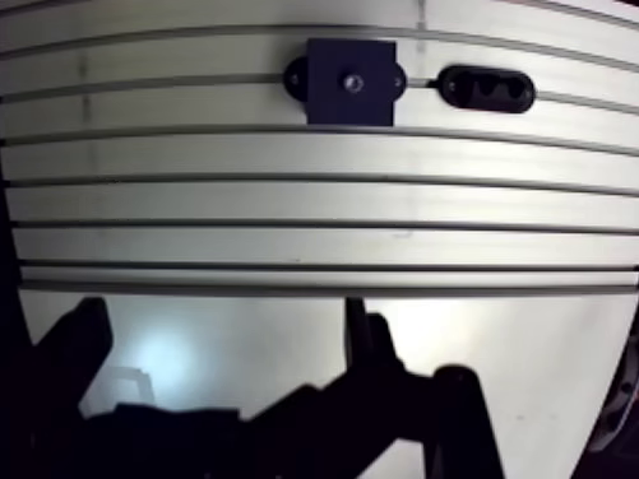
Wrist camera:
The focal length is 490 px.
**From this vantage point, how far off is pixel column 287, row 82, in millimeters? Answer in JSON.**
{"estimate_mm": 450}

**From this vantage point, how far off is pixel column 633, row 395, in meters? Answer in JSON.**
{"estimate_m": 0.575}

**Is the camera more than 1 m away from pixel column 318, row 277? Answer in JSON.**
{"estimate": false}

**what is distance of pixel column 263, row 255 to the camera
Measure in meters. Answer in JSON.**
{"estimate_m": 0.524}

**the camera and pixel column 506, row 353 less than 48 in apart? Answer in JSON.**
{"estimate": true}

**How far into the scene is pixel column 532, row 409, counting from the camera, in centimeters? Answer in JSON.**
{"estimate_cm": 59.9}

